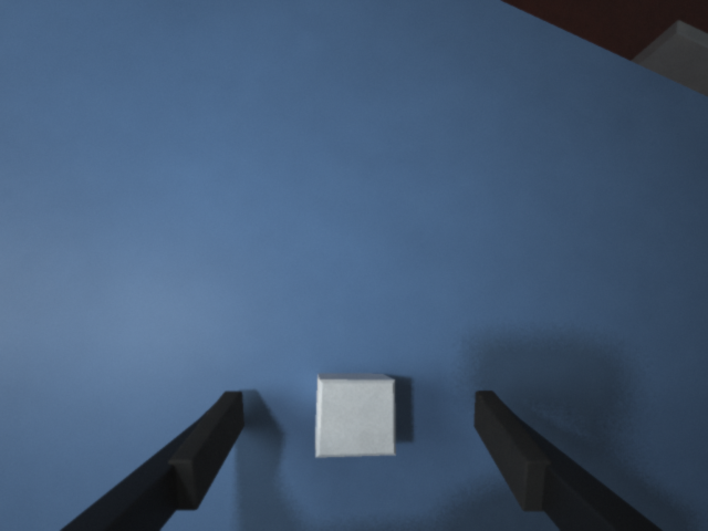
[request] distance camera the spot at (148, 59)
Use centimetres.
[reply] about 16.0 centimetres
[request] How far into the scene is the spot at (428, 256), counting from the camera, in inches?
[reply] about 6.1 inches
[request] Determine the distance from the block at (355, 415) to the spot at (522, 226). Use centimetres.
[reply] about 13.5 centimetres
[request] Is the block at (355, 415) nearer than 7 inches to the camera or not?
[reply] yes
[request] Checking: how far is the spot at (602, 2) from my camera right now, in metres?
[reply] about 1.601 metres
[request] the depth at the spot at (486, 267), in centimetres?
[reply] about 15.9 centimetres
